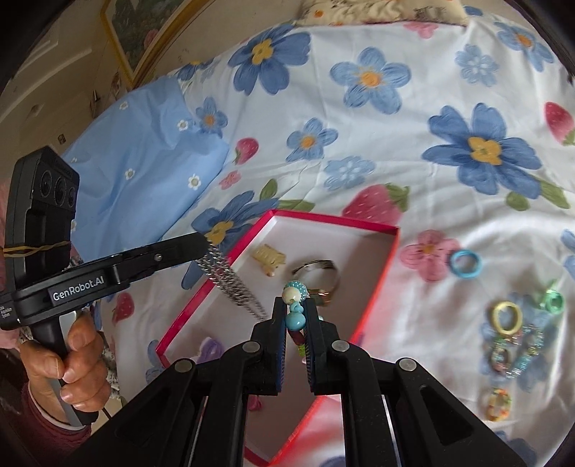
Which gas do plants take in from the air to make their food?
Carbon dioxide
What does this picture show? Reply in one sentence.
A hand holds a black gripper device labelled IMAGINE over a red-rimmed tray with a few small items in it, on a white cloth printed with blue and pink flowers, with more small ring-shaped items lying to the right.
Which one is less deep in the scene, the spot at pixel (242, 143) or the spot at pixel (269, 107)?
The spot at pixel (269, 107)
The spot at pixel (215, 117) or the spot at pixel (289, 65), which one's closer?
The spot at pixel (289, 65)
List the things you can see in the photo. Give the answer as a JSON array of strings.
["black gripper device", "hand", "tray with a red rim", "floral cloth", "small ring-shaped items", "beaded items", "blue fabric"]
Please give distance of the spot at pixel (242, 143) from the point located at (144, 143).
About 39.9 cm
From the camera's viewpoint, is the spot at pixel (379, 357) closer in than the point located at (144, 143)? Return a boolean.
True
